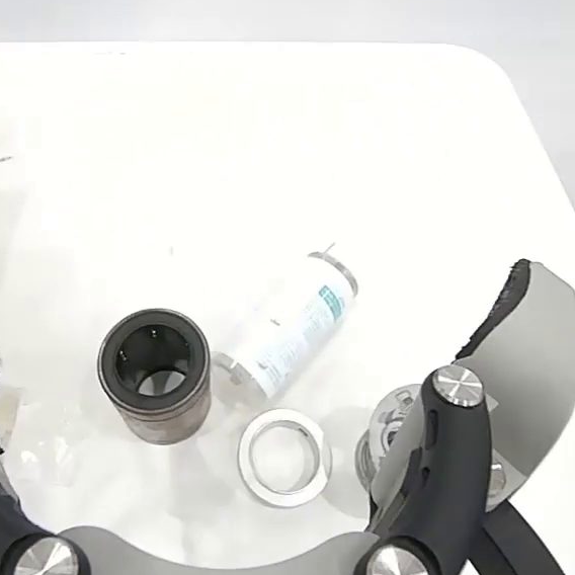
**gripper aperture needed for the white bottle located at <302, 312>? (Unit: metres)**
Somewhere near 0.040 metres.

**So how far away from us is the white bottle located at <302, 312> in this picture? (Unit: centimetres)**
27.2 centimetres or so.

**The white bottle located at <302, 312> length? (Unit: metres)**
Around 0.104 metres, longest side.

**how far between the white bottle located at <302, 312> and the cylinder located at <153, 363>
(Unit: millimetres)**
Roughly 86 millimetres.

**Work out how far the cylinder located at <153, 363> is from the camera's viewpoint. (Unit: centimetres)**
About 26.5 centimetres.

